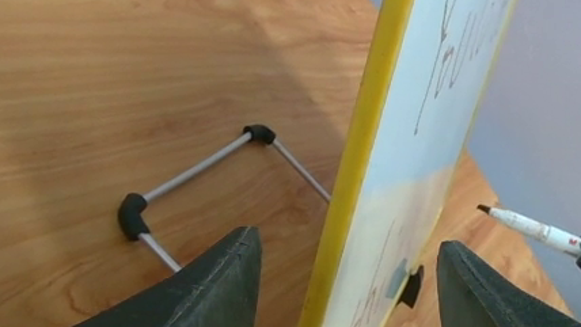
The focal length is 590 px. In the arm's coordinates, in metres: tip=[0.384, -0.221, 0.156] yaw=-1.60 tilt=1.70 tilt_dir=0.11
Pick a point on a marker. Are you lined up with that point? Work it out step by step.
Marker: at (546, 234)
Where the gripper would land, going straight down: (344, 248)
Gap right in the picture ≈ 0.124 m
Gap up in the picture ≈ 0.092 m
Picture right, in the arm's axes = (cos(yaw), sin(yaw)) = (cos(-1.60), sin(-1.60)) = (-0.029, -1.000)
Picture up, in the arm's axes = (-sin(yaw), cos(yaw)) = (1.000, -0.029)
Move = gap right × picture right + gap up × picture up = 0.124 × (-0.029, -1.000) + 0.092 × (1.000, -0.029) = (0.088, -0.127) m
Goal = tip + move = (0.384, -0.221) + (0.088, -0.127) = (0.472, -0.348) m
Distance to move = √(0.088² + (-0.127)²) = 0.155 m
Lined up (within 0.02 m)? 0.155 ≥ 0.02, so no
